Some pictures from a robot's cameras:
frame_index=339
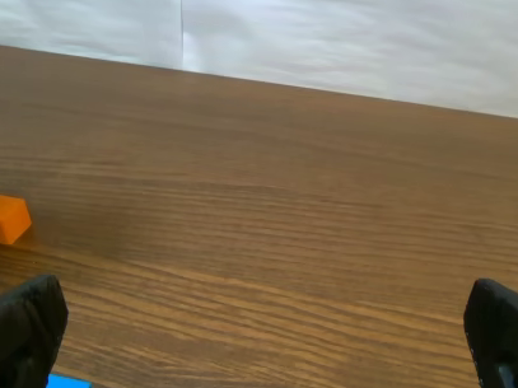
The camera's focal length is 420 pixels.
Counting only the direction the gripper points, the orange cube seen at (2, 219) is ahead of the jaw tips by 18.4 cm.
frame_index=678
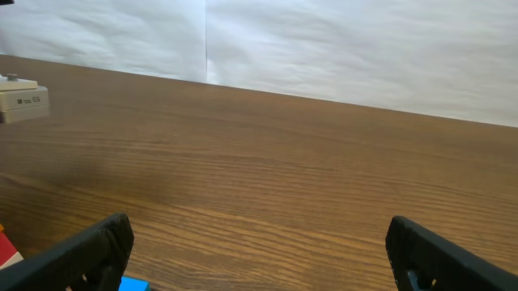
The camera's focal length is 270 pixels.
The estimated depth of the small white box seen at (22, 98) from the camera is 20.7 cm.
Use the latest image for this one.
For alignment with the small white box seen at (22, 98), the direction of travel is left.
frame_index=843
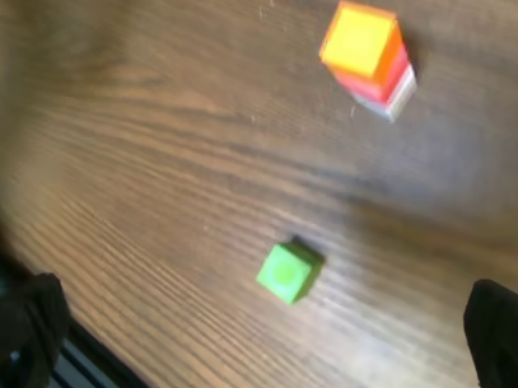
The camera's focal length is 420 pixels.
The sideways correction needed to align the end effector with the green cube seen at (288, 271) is 1.2 cm to the right.
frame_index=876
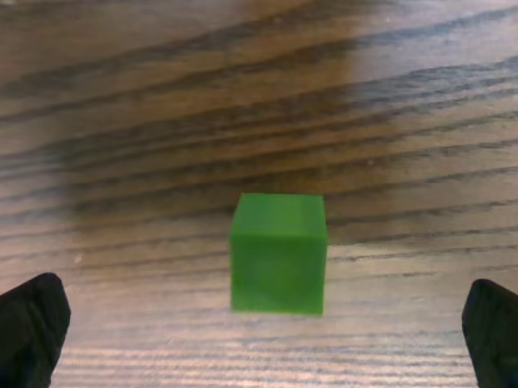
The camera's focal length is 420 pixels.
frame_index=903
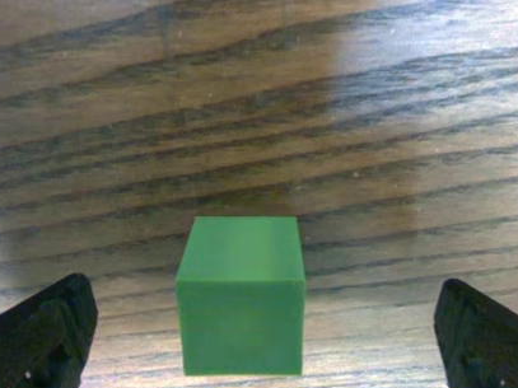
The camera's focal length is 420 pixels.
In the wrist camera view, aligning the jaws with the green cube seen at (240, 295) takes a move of 0.4 cm to the left and 1.4 cm up.
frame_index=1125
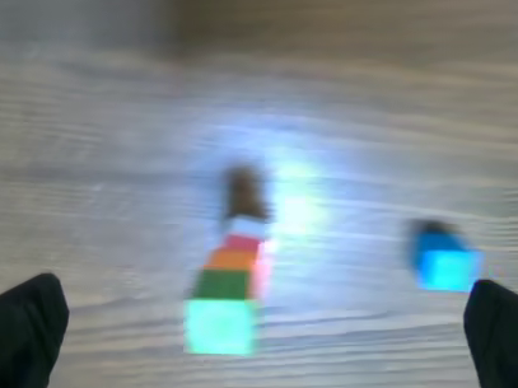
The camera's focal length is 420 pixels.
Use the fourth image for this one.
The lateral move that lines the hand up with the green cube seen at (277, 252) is 0.3 cm to the right.
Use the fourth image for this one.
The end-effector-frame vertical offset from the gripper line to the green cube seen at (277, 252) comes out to 0.5 cm up.
